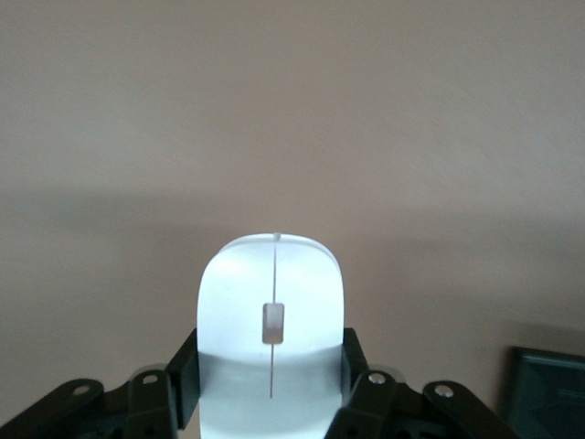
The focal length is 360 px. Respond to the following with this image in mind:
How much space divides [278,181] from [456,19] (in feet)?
0.54

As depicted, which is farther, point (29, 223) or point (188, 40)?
point (29, 223)

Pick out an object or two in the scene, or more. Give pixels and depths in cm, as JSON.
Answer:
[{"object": "mouse", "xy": [271, 320], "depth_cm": 12.9}]

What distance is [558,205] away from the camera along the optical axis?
24.9cm

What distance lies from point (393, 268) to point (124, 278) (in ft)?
0.67

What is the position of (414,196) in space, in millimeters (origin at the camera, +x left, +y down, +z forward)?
(-85, -19, 253)

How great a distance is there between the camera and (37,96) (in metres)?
0.26

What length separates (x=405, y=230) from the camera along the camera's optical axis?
0.26m

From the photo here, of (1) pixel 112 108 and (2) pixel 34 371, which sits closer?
(1) pixel 112 108

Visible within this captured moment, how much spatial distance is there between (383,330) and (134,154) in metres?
0.23

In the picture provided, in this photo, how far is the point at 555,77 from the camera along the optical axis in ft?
0.79

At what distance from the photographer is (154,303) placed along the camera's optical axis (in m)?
0.27

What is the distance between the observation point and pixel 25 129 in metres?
0.26

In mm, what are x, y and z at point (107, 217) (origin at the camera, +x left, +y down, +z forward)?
(141, -5, 265)

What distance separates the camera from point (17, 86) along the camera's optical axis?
0.26m

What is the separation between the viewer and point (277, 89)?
0.817 ft

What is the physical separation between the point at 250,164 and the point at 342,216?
7.6cm
